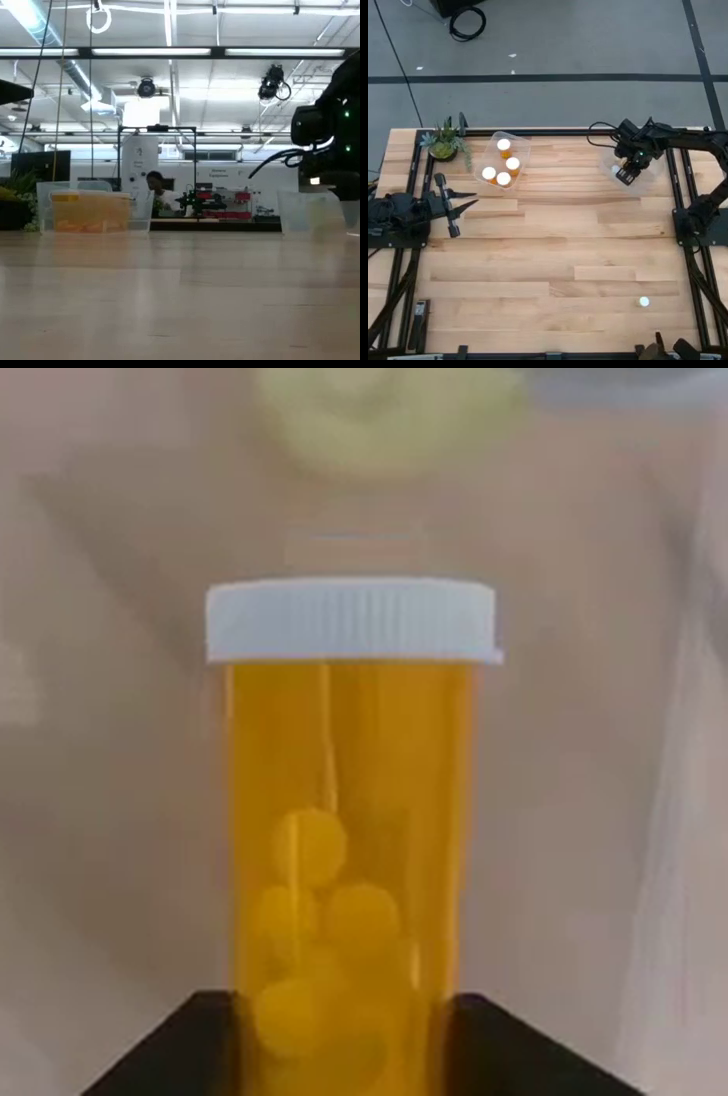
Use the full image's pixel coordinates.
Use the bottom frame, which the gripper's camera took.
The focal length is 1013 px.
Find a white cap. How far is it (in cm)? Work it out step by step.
Pixel: (351, 615)
Edge pixels: (207, 621), (494, 621)
Span in pixels = 494 - 207 = 287 px
Real span ≈ 2.5 cm
Depth = focal length * real span / span in pixels = 1013 * 2.5 / 287 = 8.8 cm
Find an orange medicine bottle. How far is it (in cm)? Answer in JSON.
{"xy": [345, 919], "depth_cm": 9.1}
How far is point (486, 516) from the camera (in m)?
0.114
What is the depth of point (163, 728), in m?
0.116
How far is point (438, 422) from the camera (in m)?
0.107
